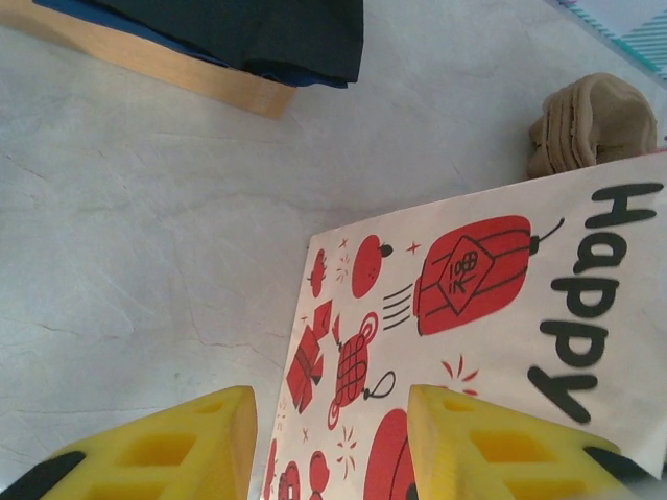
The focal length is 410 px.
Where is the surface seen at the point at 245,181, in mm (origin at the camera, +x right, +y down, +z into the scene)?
(-70, -55, 326)

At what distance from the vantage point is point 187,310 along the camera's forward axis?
0.982 ft

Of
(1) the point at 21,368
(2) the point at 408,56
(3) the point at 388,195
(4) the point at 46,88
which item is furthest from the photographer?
(2) the point at 408,56

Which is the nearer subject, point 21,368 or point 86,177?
point 21,368

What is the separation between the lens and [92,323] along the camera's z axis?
0.902 ft

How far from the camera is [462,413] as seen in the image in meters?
0.075

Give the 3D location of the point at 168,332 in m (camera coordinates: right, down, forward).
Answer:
(-0.119, 0.059, 0.293)

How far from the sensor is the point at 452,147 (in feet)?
1.345

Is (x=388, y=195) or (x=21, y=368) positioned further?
(x=388, y=195)

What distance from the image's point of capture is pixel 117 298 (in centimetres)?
28.2

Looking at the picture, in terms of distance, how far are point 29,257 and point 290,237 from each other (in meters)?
0.180

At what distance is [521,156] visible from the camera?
1.462 ft

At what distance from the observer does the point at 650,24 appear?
0.524 meters

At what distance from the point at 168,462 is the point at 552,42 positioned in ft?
1.902

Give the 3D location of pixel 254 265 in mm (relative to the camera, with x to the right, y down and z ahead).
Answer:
(-62, 12, 322)

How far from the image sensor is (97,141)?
288mm

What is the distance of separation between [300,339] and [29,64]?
26.9cm

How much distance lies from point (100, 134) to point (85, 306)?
0.122 m

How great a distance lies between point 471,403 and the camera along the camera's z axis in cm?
7.9

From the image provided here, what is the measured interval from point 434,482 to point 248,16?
1.012ft

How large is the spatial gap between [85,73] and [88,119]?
3.4 centimetres

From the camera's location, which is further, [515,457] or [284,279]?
[284,279]

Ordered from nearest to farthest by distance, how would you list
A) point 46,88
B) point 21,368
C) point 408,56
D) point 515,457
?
1. point 515,457
2. point 21,368
3. point 46,88
4. point 408,56
